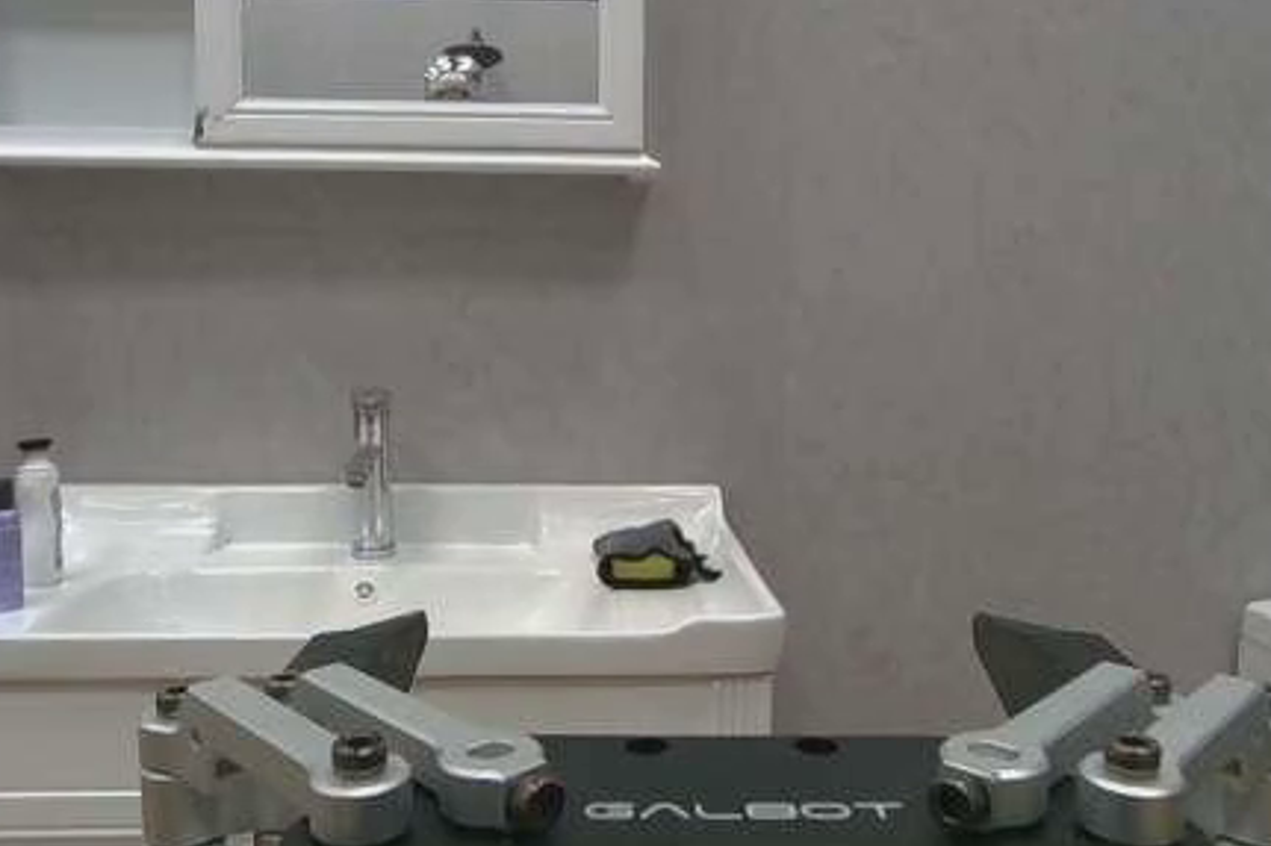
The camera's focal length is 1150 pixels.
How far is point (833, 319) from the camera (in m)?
1.40
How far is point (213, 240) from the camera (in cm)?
134.1
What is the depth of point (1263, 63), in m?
1.41
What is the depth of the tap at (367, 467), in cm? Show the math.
Real size ~ 19.3 cm
Edges: (366, 390), (369, 558)
Size in the image = sqrt((369 - 366)**2 + (558 - 390)**2) = 168 px
Distance = focal length * real size / size in the image = 1150 * 19.3 / 168 = 132.1 cm
